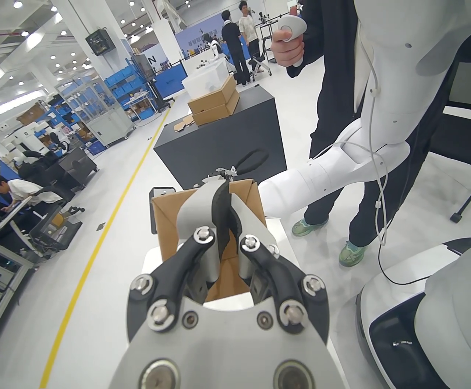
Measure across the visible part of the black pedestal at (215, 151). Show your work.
Physical span ≈ 70.5 cm
Opposite edges: (170, 172), (278, 124)
Span in pixels = sqrt((278 - 170)^2 + (172 - 124)^2) = 118 px
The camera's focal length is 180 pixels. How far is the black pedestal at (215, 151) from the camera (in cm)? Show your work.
Depth = focal length * physical span / span in pixels = 180 * 70.5 / 118 = 107.5 cm
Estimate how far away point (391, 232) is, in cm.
108.6
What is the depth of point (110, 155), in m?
4.435
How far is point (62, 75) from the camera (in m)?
4.827
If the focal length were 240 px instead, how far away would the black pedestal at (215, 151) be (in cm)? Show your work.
Depth = focal length * physical span / span in pixels = 240 * 70.5 / 118 = 143.4 cm
